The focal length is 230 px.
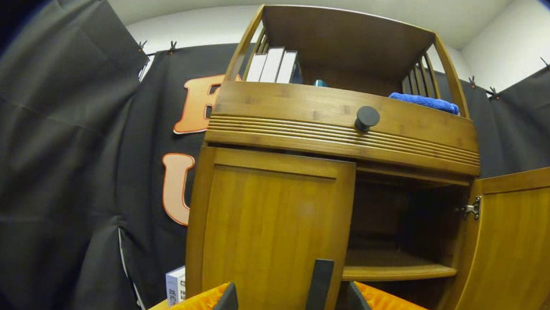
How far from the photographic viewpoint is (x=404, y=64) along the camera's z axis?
70.5 cm

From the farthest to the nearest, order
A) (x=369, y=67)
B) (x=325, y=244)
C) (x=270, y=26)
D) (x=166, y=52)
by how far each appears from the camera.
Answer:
1. (x=166, y=52)
2. (x=369, y=67)
3. (x=270, y=26)
4. (x=325, y=244)

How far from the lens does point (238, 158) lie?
38.2 cm

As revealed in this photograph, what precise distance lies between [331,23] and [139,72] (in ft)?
3.25

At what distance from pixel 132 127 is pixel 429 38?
4.183 ft

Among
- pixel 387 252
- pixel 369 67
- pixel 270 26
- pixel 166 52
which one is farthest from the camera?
pixel 166 52

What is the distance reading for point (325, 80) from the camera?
32.79 inches

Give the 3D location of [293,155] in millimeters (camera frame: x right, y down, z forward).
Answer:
(31, 0, 374)

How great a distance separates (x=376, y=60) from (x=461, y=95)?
434mm

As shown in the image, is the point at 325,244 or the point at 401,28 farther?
the point at 401,28

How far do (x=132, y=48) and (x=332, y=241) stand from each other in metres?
1.29

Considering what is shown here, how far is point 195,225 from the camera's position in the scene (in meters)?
0.36

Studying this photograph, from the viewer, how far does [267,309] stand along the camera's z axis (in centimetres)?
31.3

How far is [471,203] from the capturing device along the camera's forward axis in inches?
11.79

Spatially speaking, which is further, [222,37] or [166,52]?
[222,37]

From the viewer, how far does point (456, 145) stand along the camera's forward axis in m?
0.34

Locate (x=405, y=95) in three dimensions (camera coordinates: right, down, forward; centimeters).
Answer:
(29.4, -16.4, 43.1)

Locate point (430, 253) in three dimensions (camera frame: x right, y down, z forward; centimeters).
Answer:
(38.4, 26.9, 39.6)

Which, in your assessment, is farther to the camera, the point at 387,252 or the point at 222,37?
the point at 222,37

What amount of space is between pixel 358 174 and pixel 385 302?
326mm

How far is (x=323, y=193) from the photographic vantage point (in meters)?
0.35

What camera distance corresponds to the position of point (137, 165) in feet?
2.80

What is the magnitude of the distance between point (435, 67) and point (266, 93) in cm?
82.9
